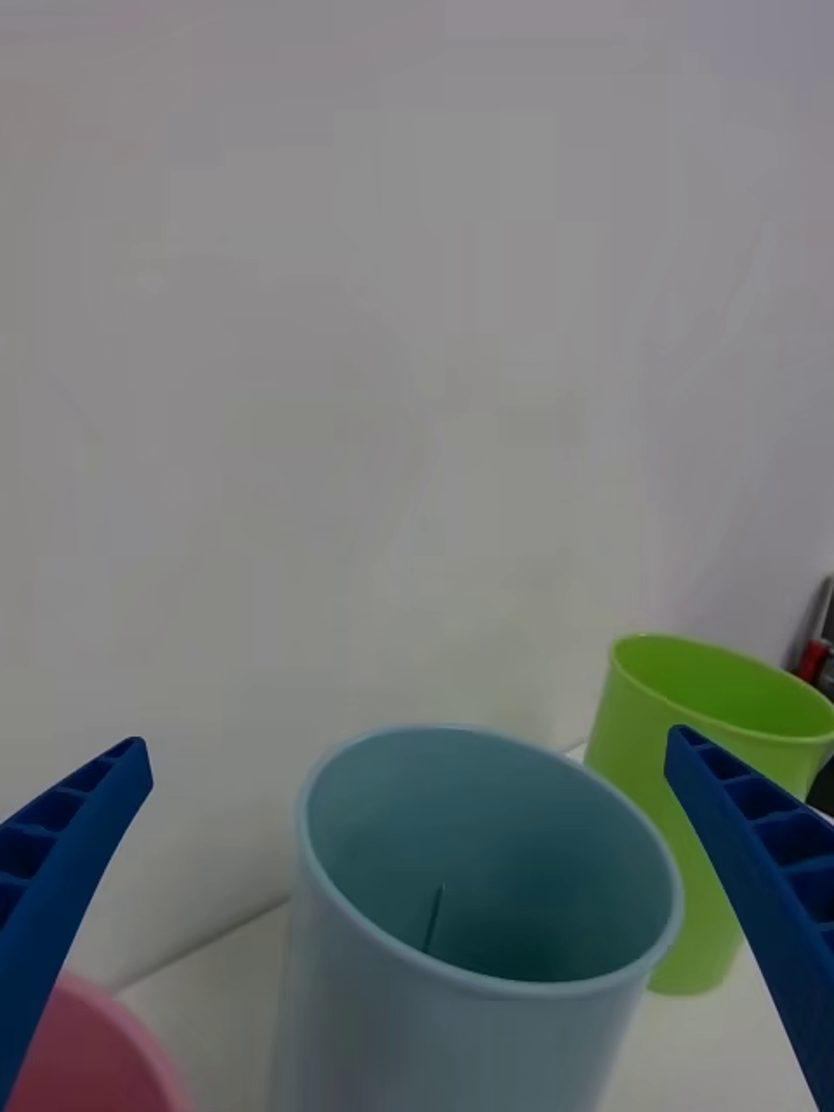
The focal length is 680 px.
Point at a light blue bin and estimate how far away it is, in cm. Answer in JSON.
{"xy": [478, 920], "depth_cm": 38.7}
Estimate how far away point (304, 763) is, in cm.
47.9
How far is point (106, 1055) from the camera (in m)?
0.186
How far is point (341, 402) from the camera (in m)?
0.402
